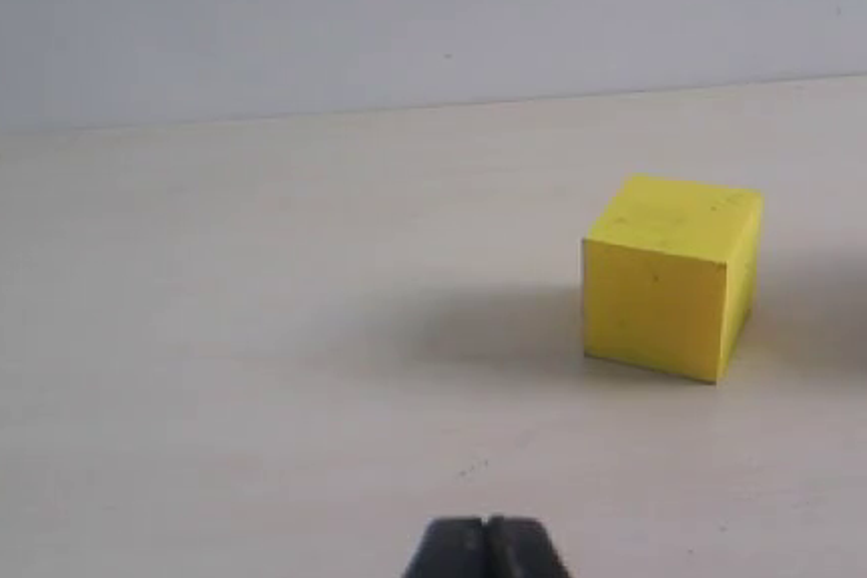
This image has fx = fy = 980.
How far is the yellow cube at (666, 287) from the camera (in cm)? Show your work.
Physical size ≈ 8.2 cm
Opposite edges: (656, 371), (679, 181)
Apparent size = √((679 - 656)² + (371 - 181)²) = 191 px
Distance from the camera = focal length × physical size / apparent size = 980 × 8.2 / 191 = 42.1 cm
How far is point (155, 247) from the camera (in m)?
0.533
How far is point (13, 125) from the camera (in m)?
0.663
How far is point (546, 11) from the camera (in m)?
0.624
